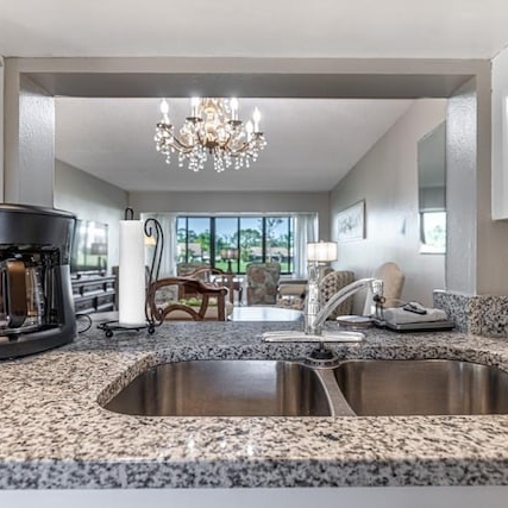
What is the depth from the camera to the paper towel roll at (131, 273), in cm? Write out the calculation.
Edge pixels: (131, 219), (131, 325)
Actual span across the line of sight ~ 32.3 cm
Apparent span = 325 - 219 = 106 px
Focal length ~ 410 px
Depth = focal length * actual span / apparent span = 410 * 32.3 / 106 = 124.9 cm
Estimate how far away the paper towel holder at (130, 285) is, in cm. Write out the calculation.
Edge pixels: (133, 219), (129, 330)
Actual span across the line of sight ~ 35.9 cm
Apparent span = sqrt((133 - 129)**2 + (330 - 219)**2) = 111 px
Depth = focal length * actual span / apparent span = 410 * 35.9 / 111 = 132.6 cm
